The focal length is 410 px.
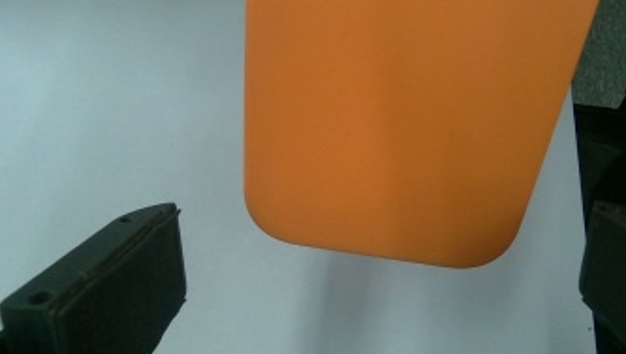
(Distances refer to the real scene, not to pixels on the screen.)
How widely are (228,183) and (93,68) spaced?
11.4 cm

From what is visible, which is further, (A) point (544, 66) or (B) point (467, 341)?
(B) point (467, 341)

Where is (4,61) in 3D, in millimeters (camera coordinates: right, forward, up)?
(-181, 251, 68)

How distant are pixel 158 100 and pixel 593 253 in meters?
0.210

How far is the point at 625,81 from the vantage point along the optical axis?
94.2cm

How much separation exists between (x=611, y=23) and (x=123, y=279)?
132.2 centimetres

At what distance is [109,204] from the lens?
7.92 inches

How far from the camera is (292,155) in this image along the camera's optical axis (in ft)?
0.346

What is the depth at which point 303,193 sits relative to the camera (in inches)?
4.26

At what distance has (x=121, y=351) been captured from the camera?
0.207 feet

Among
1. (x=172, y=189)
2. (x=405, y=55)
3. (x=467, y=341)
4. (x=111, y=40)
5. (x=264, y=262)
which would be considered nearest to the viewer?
(x=405, y=55)

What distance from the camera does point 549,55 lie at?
8.4cm

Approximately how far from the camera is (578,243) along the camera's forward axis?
16.4cm

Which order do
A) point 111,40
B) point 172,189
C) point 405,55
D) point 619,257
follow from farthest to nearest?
point 111,40 → point 172,189 → point 405,55 → point 619,257

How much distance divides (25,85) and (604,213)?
28.1 cm

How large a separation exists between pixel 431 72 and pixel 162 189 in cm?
15.1

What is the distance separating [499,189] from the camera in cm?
9.9

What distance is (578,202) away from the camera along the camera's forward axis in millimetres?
172

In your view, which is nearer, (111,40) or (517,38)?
(517,38)

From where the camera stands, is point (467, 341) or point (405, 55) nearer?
point (405, 55)

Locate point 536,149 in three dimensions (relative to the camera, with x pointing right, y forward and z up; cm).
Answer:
(5.3, 9.2, 0.6)

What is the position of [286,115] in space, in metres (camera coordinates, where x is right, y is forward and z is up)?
(-0.006, 0.102, 0.015)
